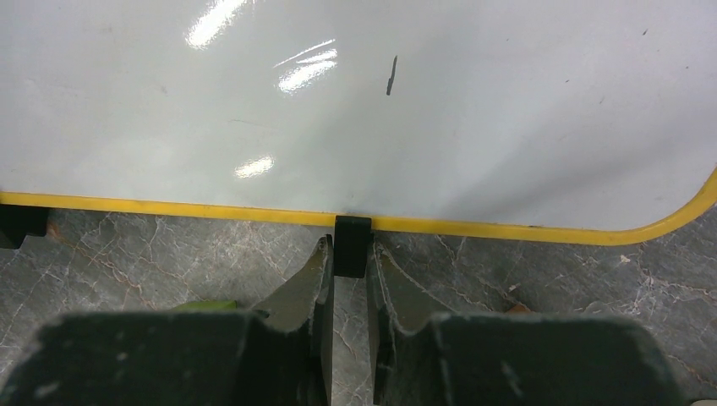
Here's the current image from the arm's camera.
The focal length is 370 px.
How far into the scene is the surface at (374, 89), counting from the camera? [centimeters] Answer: Somewhere near 15 centimeters.
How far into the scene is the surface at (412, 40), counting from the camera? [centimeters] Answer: Somewhere near 14 centimeters.
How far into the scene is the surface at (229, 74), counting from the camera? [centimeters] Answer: Somewhere near 15 centimeters.
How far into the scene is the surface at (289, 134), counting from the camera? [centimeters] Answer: Somewhere near 15 centimeters.
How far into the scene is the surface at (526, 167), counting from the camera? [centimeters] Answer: Somewhere near 15 centimeters.
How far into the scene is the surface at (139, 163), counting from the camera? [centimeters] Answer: Somewhere near 16 centimeters.
